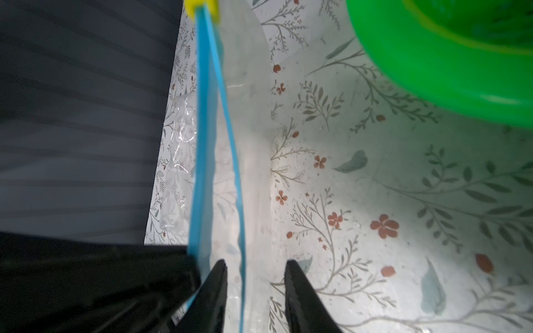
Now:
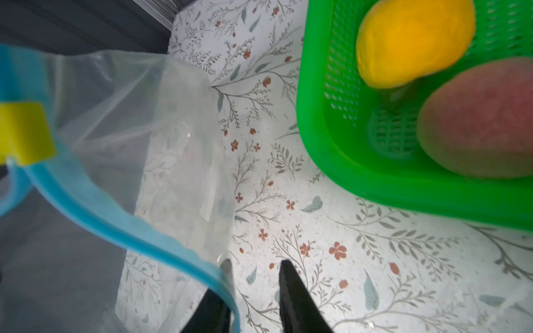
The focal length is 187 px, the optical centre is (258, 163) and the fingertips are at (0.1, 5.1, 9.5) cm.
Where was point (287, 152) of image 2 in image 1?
[321, 91]
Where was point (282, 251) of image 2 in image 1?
[304, 219]
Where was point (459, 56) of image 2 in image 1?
out of view
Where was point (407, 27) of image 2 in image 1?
out of view
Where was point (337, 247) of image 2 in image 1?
[384, 221]
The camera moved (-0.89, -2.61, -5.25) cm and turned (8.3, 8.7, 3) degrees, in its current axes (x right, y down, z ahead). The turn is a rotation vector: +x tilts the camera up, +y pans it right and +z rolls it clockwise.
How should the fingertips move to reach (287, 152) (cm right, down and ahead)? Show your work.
In image 1: (321, 91)
Lens distortion: small, but non-square pixels can throw off triangulation
Depth by eye ≈ 24.8 cm
Right of the camera = (x - centre x) * depth / focal length = (287 - 258) * 24.8 / 187 = 3.8 cm
Down from the camera = (y - centre y) * depth / focal length = (152 - 163) * 24.8 / 187 = -1.5 cm
Offset = (right, down, depth) - fingertips = (3.8, -1.5, 24.8) - (0.1, 5.1, 9.5) = (3.7, -6.6, 15.3) cm
Between the fingers? no
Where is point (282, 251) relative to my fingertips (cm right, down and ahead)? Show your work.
In image 1: (304, 219)
Lens distortion: small
Without the rotation = (304, 219) rotated by (-8.3, -8.7, -3) degrees = (280, 246)
Disparity in y = 246 - 251 = -5 px, too small to triangulate
Depth by eye ≈ 23.0 cm
Right of the camera ≈ 3.0 cm
Down from the camera ≈ 10.1 cm
Offset = (right, down, depth) - fingertips = (3.0, 10.1, 23.0) - (0.1, 5.1, 9.5) = (2.9, 5.0, 13.5) cm
Between the fingers? no
